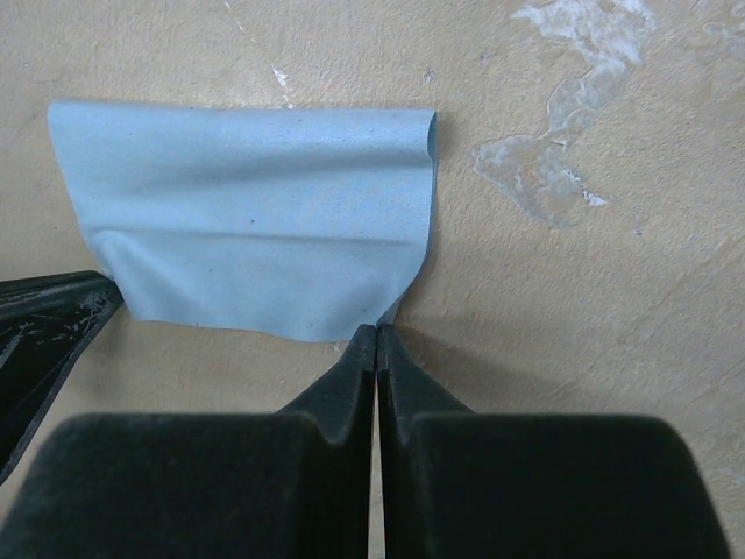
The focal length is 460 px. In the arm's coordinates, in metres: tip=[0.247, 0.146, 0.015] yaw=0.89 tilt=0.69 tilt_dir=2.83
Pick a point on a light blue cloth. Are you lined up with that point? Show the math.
Light blue cloth: at (275, 221)
Where the gripper would land if lowered straight down: (381, 329)
Gap right in the image: about -0.036 m
Gap up in the image: about 0.035 m
Image right, in the arm's axes = (cos(yaw), sin(yaw)) = (cos(0.89), sin(0.89)) = (0.629, 0.777)
Image up, in the arm's axes = (-sin(yaw), cos(yaw)) = (-0.777, 0.629)
Move = gap right * image right + gap up * image up = -0.036 * (0.629, 0.777) + 0.035 * (-0.777, 0.629) = (-0.050, -0.006) m
Goal = tip + move = (0.247, 0.146) + (-0.050, -0.006) = (0.197, 0.140) m
Length of the move = sqrt((-0.050)^2 + (-0.006)^2) = 0.050 m
Lined up (within 0.02 m)? 0.050 >= 0.02, so no
